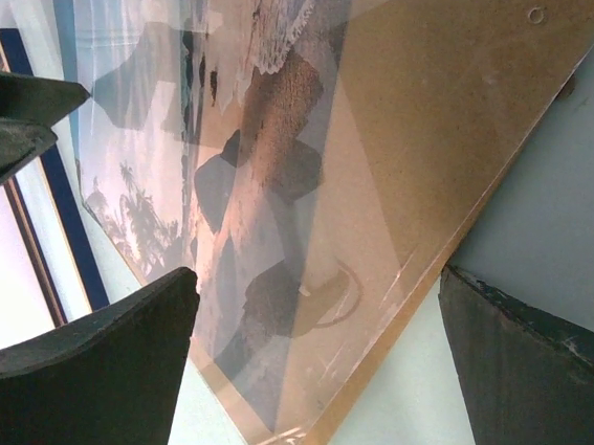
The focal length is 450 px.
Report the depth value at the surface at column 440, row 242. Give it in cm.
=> Roughly 14.3 cm
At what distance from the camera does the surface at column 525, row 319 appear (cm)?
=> Roughly 9.3 cm
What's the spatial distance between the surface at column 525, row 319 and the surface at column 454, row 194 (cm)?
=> Roughly 5.0 cm
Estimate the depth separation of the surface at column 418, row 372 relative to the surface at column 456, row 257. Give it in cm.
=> Roughly 2.7 cm
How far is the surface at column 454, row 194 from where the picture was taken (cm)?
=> Roughly 13.4 cm
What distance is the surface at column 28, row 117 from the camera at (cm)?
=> Roughly 34.6 cm
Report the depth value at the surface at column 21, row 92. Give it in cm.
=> Roughly 33.7 cm
